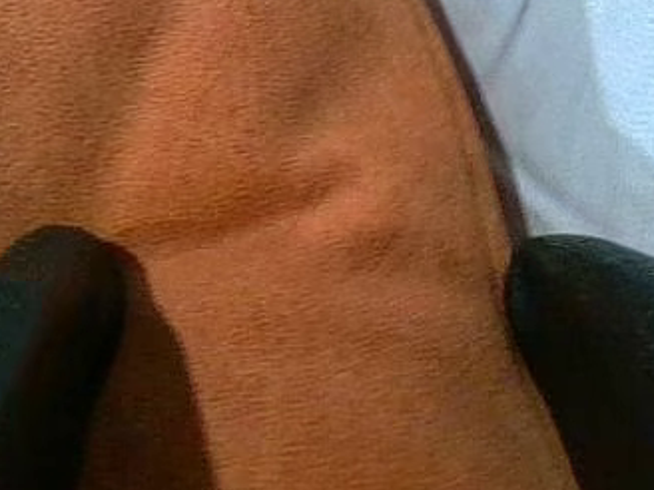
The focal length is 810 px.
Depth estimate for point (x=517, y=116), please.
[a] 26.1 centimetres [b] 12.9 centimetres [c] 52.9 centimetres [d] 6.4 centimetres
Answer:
[b] 12.9 centimetres
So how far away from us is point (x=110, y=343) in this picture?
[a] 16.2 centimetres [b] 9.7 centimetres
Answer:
[b] 9.7 centimetres
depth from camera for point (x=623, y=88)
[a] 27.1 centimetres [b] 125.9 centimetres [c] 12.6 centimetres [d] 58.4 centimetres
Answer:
[c] 12.6 centimetres
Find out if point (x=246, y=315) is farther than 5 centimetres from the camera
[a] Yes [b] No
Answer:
[a] Yes
